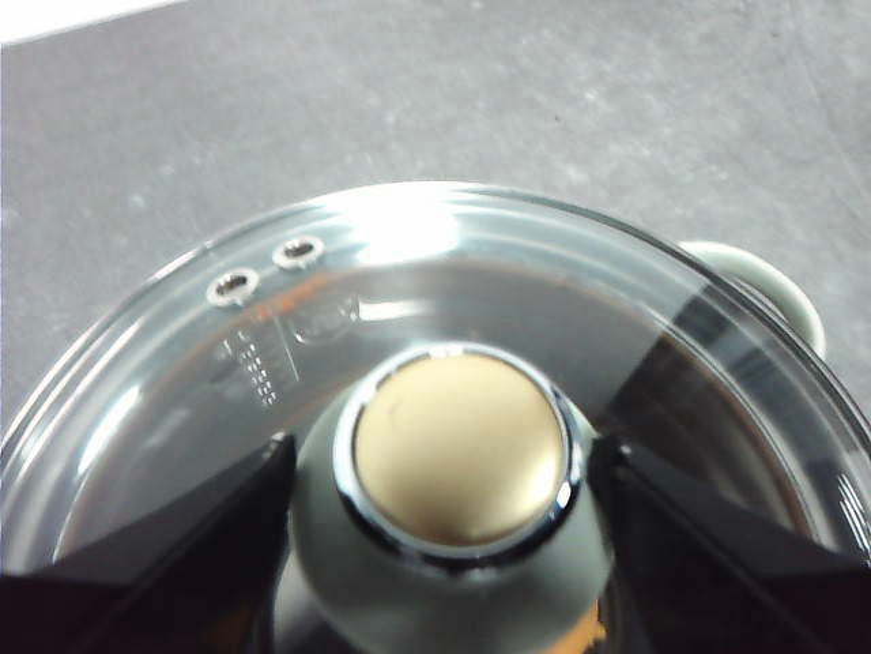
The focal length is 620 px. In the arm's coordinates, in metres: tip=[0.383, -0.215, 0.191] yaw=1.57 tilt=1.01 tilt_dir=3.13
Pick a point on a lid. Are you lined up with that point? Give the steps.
Lid: at (252, 330)
Going straight down, the gripper lands at: (445, 453)
Offset right in the picture ≈ -0.062 m
Offset up in the picture ≈ 0.062 m
Picture right, in the arm's axes = (cos(yaw), sin(yaw)) = (cos(1.57), sin(1.57)) = (0.001, 1.000)
Picture up, in the arm's axes = (-sin(yaw), cos(yaw)) = (-1.000, 0.001)
Move = offset right × picture right + offset up × picture up = -0.062 × (0.001, 1.000) + 0.062 × (-1.000, 0.001) = (-0.062, -0.062) m
Goal = tip + move = (0.383, -0.215) + (-0.062, -0.062) = (0.321, -0.277) m
Distance to move = √((-0.062)² + (-0.062)²) = 0.088 m
Lined up (within 0.02 m)? 0.088 ≥ 0.02, so no
